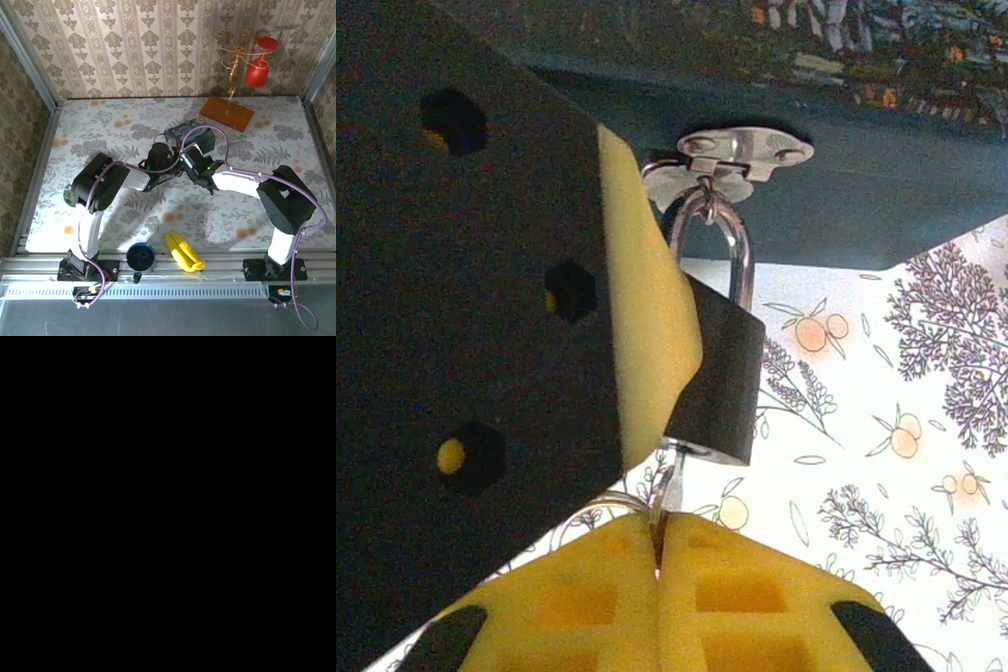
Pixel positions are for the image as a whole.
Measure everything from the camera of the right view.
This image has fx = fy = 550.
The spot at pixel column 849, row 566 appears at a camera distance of 0.164 meters.
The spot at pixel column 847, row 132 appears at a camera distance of 0.083 meters.
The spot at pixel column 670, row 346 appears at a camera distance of 0.065 meters.
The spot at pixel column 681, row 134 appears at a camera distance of 0.082 meters.
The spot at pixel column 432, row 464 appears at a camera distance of 0.040 meters.
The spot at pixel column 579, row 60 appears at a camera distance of 0.068 meters.
